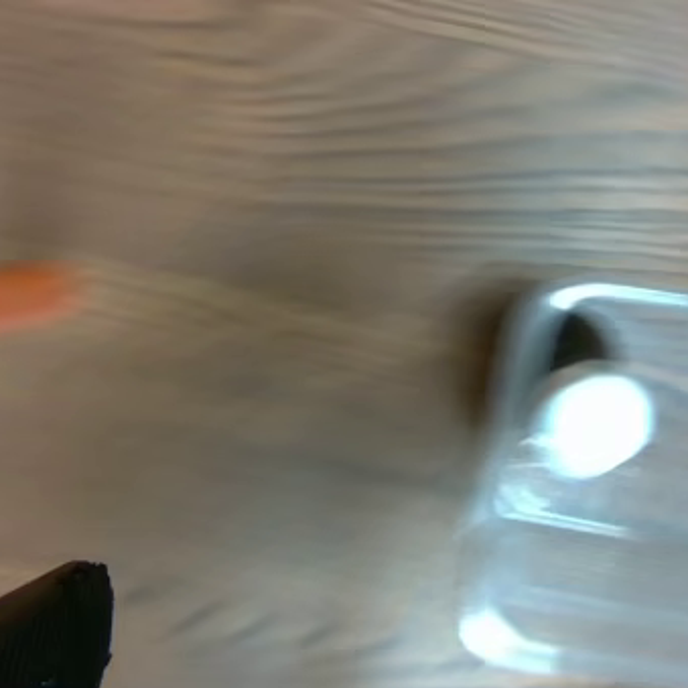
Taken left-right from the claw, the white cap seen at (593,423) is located 0.05 meters right.
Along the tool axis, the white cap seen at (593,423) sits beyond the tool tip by 0.09 meters.
